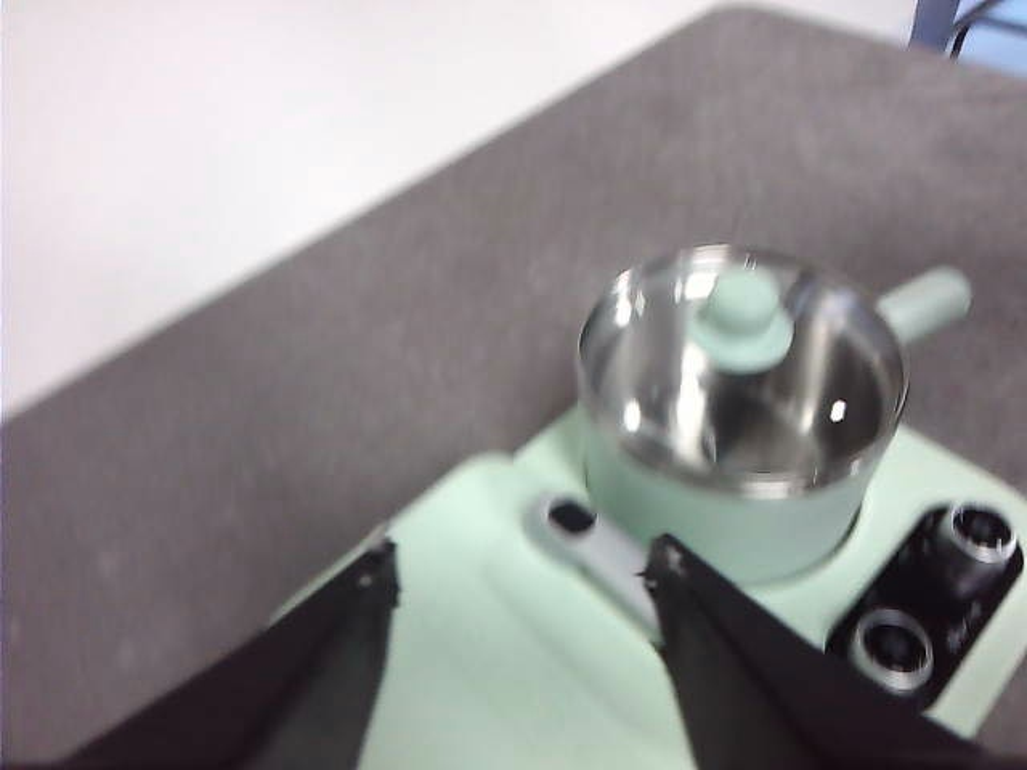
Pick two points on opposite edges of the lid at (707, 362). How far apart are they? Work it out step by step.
Physical span ≈ 15.5 cm
Edges: (581, 335), (902, 404)
Span in pixels = sqrt((902 - 581)^2 + (404 - 335)^2) = 328 px
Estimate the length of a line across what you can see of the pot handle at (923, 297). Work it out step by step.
Physical span ≈ 3.2 cm
Edges: (914, 279), (939, 327)
Span in pixels = sqrt((939 - 914)^2 + (327 - 279)^2) = 54 px
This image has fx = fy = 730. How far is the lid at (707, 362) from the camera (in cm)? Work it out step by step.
Depth = focal length * physical span / span in pixels = 730 * 15.5 / 328 = 34.5 cm
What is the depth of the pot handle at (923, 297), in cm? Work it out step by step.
Depth = focal length * physical span / span in pixels = 730 * 3.2 / 54 = 43.3 cm
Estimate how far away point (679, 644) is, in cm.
10.4
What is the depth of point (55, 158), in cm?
53.0
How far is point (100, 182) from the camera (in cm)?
55.9
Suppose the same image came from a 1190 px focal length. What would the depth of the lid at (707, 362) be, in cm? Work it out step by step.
Depth = focal length * physical span / span in pixels = 1190 * 15.5 / 328 = 56.2 cm
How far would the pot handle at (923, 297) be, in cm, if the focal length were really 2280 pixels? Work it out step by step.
Depth = focal length * physical span / span in pixels = 2280 * 3.2 / 54 = 135.1 cm
